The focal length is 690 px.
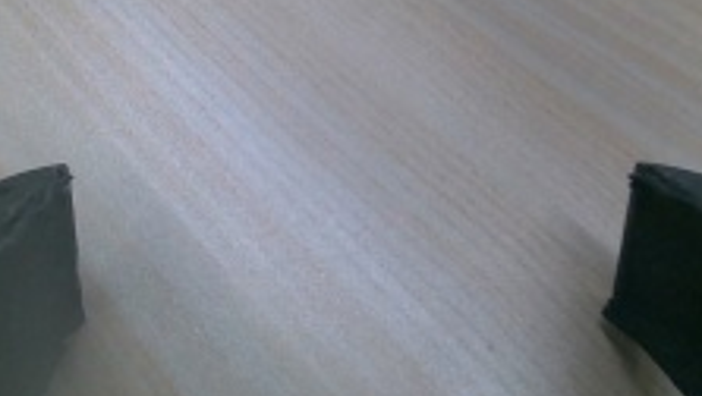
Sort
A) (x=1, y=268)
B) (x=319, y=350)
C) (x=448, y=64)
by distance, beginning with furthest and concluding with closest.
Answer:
(x=448, y=64), (x=319, y=350), (x=1, y=268)

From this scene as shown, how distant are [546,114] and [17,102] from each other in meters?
0.092

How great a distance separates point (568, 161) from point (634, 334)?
0.030 meters

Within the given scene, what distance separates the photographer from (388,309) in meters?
0.104

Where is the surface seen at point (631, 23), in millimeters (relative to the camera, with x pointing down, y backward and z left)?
(-33, -132, -52)

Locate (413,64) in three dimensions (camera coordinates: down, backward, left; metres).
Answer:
(-0.024, -0.124, -0.011)

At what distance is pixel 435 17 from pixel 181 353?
0.249 feet

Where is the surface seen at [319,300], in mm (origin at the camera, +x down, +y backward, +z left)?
(15, -104, 5)

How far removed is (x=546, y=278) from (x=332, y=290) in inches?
1.29

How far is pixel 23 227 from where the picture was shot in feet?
0.237

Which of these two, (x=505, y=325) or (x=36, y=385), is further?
(x=505, y=325)

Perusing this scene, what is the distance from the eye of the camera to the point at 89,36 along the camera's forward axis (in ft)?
0.398

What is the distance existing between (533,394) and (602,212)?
0.106 feet

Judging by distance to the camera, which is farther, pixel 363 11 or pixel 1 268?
pixel 363 11

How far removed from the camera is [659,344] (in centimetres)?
8.9

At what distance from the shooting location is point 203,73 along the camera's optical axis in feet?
0.393

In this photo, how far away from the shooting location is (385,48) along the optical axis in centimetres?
12.5

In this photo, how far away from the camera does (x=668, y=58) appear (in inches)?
5.06

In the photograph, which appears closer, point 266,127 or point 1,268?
point 1,268

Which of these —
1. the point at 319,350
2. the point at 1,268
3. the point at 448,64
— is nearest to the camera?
the point at 1,268

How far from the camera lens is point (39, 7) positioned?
12.3 cm

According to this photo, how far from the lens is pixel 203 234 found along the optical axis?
0.350 ft
